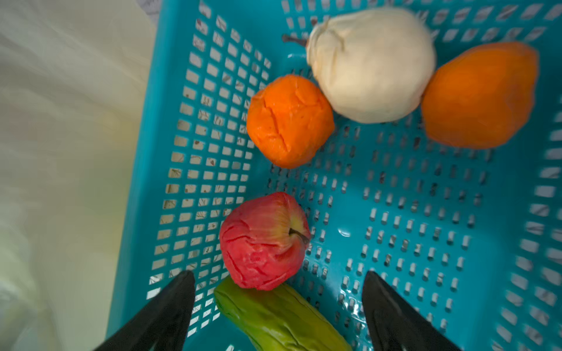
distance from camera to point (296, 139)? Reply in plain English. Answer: Point (296, 139) appears at a camera distance of 13.9 cm.
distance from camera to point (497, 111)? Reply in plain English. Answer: Point (497, 111) appears at a camera distance of 10.3 cm.
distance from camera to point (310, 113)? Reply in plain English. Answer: Point (310, 113) appears at a camera distance of 13.9 cm.
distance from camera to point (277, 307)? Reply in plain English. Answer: Point (277, 307) appears at a camera distance of 15.6 cm.
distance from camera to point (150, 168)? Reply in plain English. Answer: Point (150, 168) appears at a camera distance of 12.5 cm.
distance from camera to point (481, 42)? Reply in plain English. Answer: Point (481, 42) appears at a camera distance of 13.3 cm.
